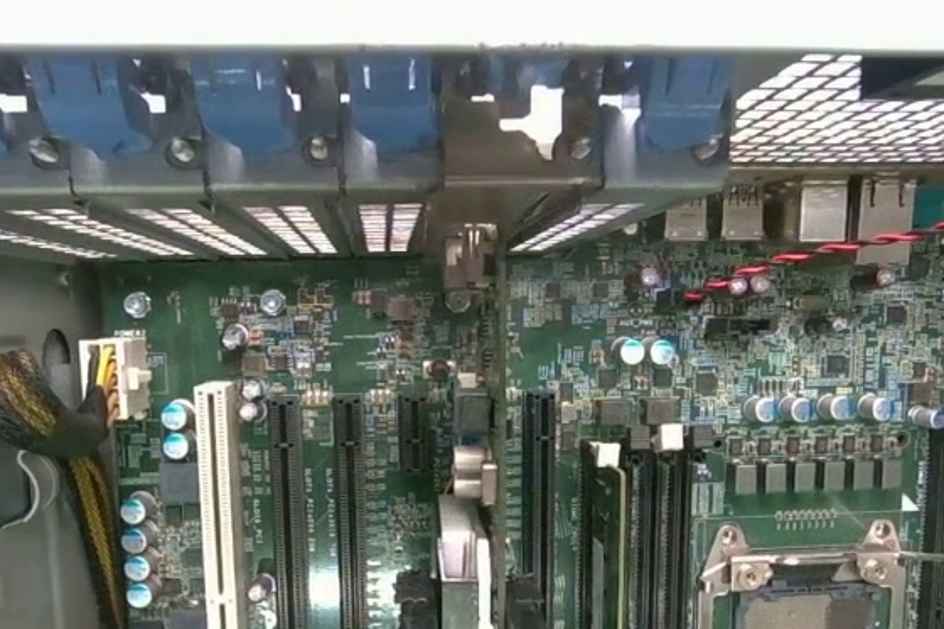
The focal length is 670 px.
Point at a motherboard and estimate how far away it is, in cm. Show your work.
Pixel: (713, 417)
Opposite edges: (117, 471), (929, 484)
Apparent span = √((929 − 117)² + (484 − 471)²) = 812 px
True span ≈ 27.6 cm
Distance = focal length × true span ÷ apparent span = 670 × 27.6 ÷ 812 = 22.8 cm
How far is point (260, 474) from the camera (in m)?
0.213
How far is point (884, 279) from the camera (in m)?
0.211
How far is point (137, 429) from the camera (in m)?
0.210
